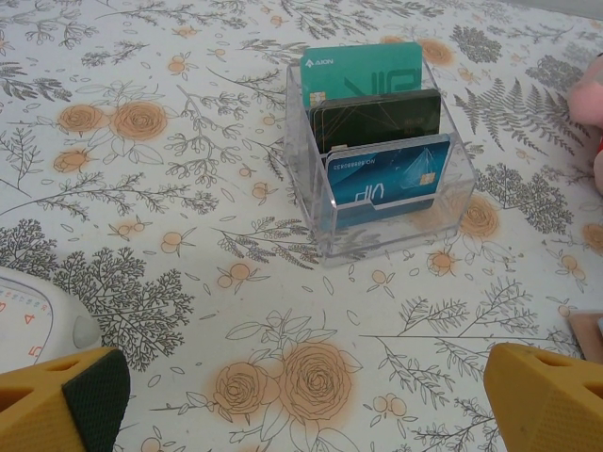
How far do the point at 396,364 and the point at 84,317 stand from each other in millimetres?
169

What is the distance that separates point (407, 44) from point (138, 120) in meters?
0.20

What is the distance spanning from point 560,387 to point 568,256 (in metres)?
0.26

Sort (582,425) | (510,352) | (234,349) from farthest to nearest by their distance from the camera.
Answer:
(234,349)
(510,352)
(582,425)

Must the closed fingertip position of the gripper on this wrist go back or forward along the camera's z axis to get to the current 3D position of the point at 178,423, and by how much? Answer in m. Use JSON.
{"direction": "forward", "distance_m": 0.094}

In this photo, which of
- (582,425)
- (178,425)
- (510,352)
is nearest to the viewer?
(582,425)

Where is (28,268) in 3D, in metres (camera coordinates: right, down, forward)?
(-0.156, 0.025, 0.212)

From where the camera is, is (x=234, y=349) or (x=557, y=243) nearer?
(x=234, y=349)

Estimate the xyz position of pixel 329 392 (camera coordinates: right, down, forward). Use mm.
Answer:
(18, 92, 205)

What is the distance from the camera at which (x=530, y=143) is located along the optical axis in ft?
1.09

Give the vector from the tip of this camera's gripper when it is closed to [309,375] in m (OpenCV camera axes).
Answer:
(0.005, 0.049, 0.115)

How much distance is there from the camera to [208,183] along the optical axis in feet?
0.85

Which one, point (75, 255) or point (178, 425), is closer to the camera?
point (178, 425)

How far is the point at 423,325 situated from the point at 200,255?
14.7cm

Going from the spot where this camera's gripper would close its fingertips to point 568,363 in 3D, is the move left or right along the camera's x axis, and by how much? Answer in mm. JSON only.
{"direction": "right", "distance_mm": 55}

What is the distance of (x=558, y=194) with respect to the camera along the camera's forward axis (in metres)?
0.31

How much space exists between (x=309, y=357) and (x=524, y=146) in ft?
0.89

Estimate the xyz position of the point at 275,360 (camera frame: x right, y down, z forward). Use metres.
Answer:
(-0.012, 0.076, 0.209)

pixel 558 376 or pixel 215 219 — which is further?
pixel 215 219

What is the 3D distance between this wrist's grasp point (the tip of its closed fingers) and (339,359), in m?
0.13

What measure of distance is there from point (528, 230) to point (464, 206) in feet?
0.19

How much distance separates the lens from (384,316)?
0.23m

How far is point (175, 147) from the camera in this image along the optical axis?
0.27m

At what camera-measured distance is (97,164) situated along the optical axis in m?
0.25

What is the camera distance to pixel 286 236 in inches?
9.79

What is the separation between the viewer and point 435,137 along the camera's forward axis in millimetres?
236

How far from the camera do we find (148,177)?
254 mm
